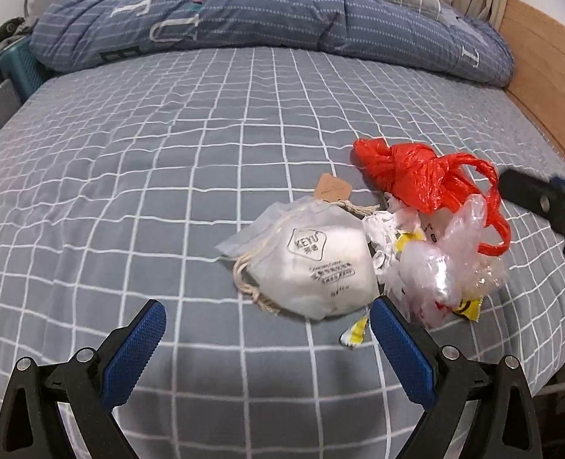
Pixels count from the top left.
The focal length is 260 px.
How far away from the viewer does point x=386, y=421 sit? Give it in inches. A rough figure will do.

5

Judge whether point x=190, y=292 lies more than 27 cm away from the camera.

Nope

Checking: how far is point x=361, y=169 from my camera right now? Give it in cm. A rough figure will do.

27

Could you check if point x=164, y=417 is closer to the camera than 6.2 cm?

Nope

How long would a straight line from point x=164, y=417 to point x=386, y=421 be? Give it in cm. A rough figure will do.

15

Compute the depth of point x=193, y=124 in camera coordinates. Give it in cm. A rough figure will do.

31

